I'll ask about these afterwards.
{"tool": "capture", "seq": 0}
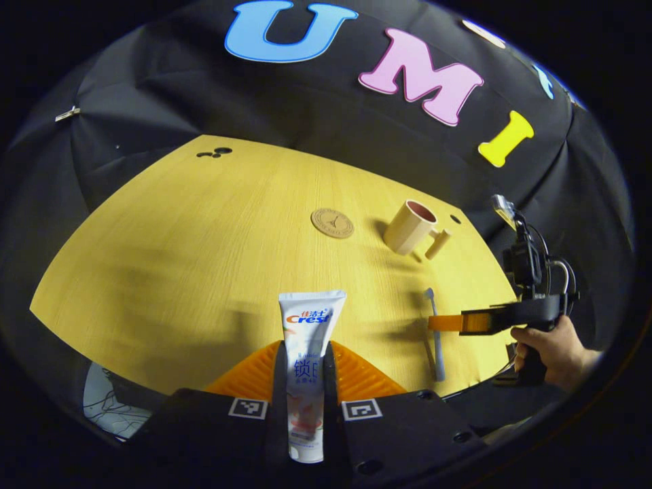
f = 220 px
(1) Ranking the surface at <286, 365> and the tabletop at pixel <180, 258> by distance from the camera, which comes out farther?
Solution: The tabletop at pixel <180, 258>.
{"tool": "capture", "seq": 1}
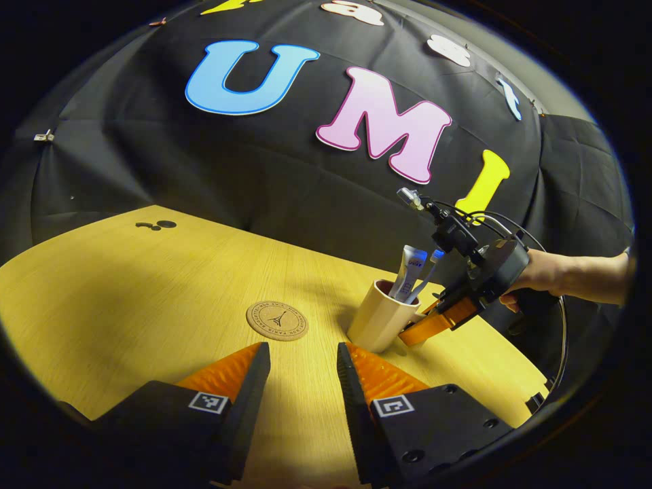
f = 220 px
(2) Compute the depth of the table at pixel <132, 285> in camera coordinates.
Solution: 0.204m.
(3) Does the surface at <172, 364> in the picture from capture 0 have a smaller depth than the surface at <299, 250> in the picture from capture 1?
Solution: Yes.
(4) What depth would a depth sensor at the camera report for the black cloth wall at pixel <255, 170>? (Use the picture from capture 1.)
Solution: 0.509m.
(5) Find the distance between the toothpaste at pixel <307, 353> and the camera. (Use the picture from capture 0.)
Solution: 0.119m.
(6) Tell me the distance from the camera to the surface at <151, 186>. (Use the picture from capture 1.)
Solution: 0.460m.
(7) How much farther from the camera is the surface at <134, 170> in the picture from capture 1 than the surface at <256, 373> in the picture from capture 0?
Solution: 0.312m.
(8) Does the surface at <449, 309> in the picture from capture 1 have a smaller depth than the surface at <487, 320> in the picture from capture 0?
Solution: No.
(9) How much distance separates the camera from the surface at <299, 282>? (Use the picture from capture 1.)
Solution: 0.432m.
